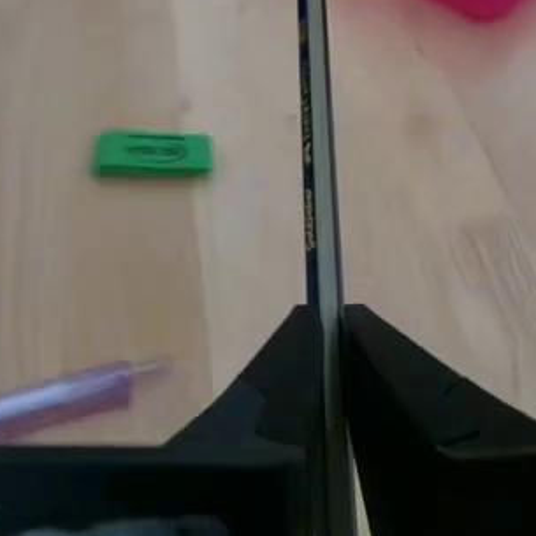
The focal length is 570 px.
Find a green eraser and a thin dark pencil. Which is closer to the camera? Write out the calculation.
Green eraser: at (155, 153), depth ≈ 23.2 cm
Thin dark pencil: at (313, 159), depth ≈ 12.4 cm
Comparison: 12.4 < 23.2
Closer to the camera: thin dark pencil
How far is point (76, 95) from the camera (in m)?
0.254
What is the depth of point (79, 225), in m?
0.214
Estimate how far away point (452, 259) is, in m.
0.230
